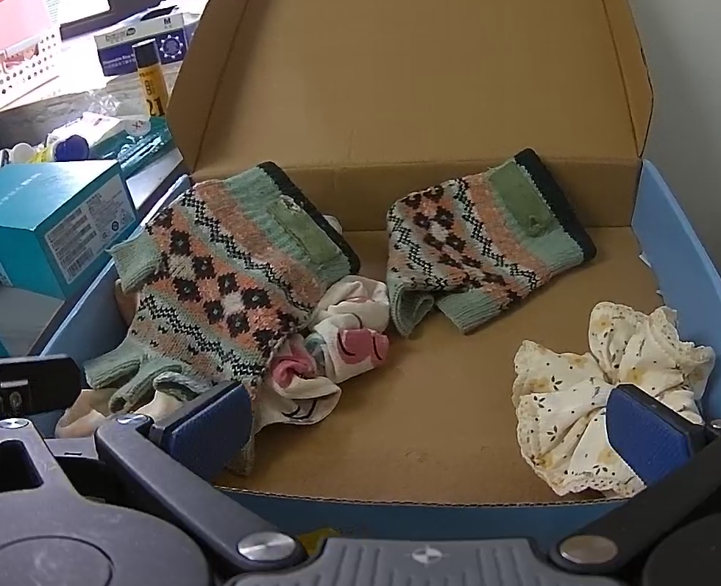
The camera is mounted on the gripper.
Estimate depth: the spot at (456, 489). approximately 21.6 centimeters
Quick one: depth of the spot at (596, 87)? approximately 33.7 centimeters
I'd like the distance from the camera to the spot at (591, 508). approximately 14.7 centimeters
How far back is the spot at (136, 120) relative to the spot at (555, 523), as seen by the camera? approximately 35.5 centimeters
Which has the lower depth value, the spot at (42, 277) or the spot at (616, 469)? the spot at (616, 469)
